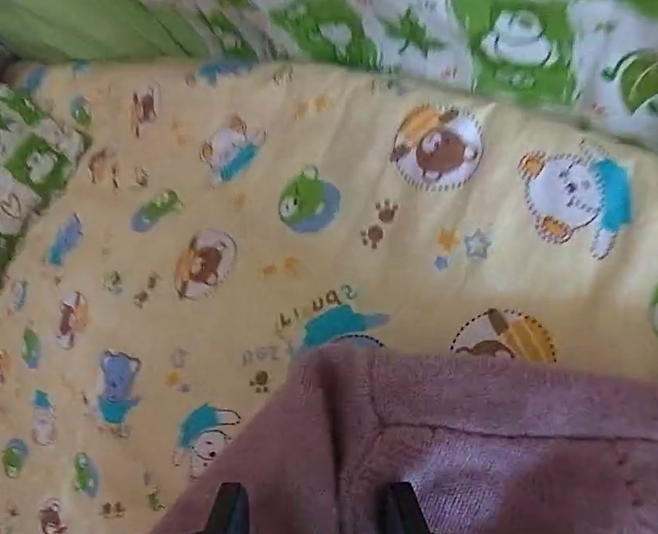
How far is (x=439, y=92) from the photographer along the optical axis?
0.576ft

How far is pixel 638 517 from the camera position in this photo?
8.4cm

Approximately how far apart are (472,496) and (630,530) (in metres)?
0.040

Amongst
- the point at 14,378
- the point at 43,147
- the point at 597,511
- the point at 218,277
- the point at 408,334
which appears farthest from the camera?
the point at 43,147

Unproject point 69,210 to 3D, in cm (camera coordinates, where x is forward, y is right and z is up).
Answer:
(28.9, -16.7, 4.4)

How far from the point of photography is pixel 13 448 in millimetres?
248

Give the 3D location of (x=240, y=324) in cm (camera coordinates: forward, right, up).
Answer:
(18.1, -3.3, -2.1)

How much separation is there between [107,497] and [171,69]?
0.238m

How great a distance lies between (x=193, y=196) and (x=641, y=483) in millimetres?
206

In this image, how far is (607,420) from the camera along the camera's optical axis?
0.096 meters

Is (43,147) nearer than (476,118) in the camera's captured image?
No

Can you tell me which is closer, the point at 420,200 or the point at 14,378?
the point at 420,200

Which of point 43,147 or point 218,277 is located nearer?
point 218,277

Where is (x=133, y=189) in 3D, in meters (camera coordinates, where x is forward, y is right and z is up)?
(0.254, -0.106, 0.046)

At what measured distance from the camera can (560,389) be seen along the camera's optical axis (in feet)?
0.332

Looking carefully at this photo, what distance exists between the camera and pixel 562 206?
133mm

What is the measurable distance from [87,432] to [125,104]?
0.204 m

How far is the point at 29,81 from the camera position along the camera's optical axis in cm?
32.1

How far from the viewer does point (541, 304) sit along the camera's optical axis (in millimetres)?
124

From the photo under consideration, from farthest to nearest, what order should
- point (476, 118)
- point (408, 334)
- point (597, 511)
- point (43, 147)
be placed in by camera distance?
point (43, 147) > point (476, 118) > point (408, 334) > point (597, 511)

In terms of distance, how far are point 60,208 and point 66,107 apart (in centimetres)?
8.8

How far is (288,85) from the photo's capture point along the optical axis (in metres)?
0.217

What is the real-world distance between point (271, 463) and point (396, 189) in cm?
9.9
